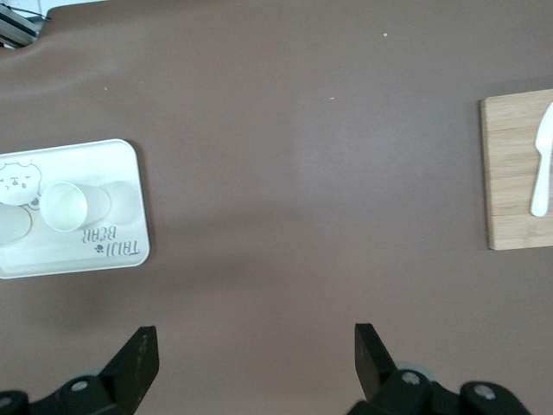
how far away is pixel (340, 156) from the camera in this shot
Relative to the camera, pixel (340, 156) sits at a depth of 54.3 cm.
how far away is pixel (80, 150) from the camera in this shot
Relative to the camera, pixel (80, 150) sits at a depth of 57.6 cm.
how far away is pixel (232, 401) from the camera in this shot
Relative to the camera, pixel (232, 401) sits at a depth of 59.6 cm.
